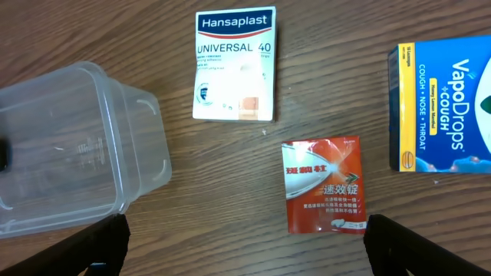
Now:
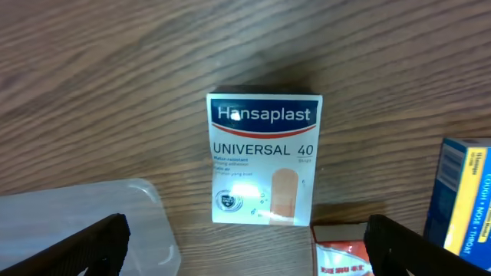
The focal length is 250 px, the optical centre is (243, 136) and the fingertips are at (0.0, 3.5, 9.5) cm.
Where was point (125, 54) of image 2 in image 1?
[151, 9]
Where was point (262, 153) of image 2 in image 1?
[231, 50]
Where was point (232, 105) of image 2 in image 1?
[212, 17]
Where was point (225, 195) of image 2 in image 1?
[204, 87]
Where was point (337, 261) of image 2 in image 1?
[300, 159]
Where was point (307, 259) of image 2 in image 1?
[280, 184]
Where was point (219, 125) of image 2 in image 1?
[202, 32]
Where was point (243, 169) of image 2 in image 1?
[217, 64]
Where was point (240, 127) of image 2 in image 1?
[216, 32]
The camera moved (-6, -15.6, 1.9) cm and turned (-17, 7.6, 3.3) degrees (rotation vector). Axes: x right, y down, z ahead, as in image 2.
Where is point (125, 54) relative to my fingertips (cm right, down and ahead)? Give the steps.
Match in image 1: (151, 9)
Lens distortion: small
Corrected for the turn = (151, 9) rotated by (17, -7.6, -3.3) degrees = (70, -111)
Shift in y = -111 − 54 = -165 px
Pixels from centre = -111 − 136 = -247 px
Depth = (focal length × move down − pixels from centre × move ahead) ÷ shift = (250 × (-15.6) − (-247) × 1.9) ÷ (-165) = (-3900 − (-469.3)) ÷ (-165) = -3430.7 ÷ (-165) = 20.8 cm
Right of the camera = (x − centre x) × depth ÷ focal length = (125 − 243) × 20.8 ÷ 250 = -9.8 cm
Down from the camera = (y − centre y) × depth ÷ focal length = (54 − 136) × 20.8 ÷ 250 = -6.8 cm
Offset = (right, down, depth) − fingertips = (-9.8, -6.8, 20.8) − (0.0, 3.5, 9.5) = (-9.8, -10.3, 11.3) cm
Would closing now pinch that exact spot? no
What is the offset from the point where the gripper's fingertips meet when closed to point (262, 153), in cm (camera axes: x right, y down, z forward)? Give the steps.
Match in image 1: (231, 50)
Lens distortion: small
Corrected for the turn = (231, 50) rotated by (17, -7.6, -3.3) degrees = (184, -46)
Shift in y = -46 − 153 = -199 px
Pixels from centre = -46 − 136 = -182 px
Depth = (focal length × move down − pixels from centre × move ahead) ÷ shift = (250 × (-15.6) − (-182) × 1.9) ÷ (-199) = (-3900 − (-345.8)) ÷ (-199) = -3554.2 ÷ (-199) = 17.9 cm
Right of the camera = (x − centre x) × depth ÷ focal length = (262 − 243) × 17.9 ÷ 250 = 1.4 cm
Down from the camera = (y − centre y) × depth ÷ focal length = (153 − 136) × 17.9 ÷ 250 = 1.2 cm
Offset = (right, down, depth) − fingertips = (1.4, 1.2, 17.9) − (0.0, 3.5, 9.5) = (1.4, -2.3, 8.4) cm
Would closing now pinch that exact spot? no
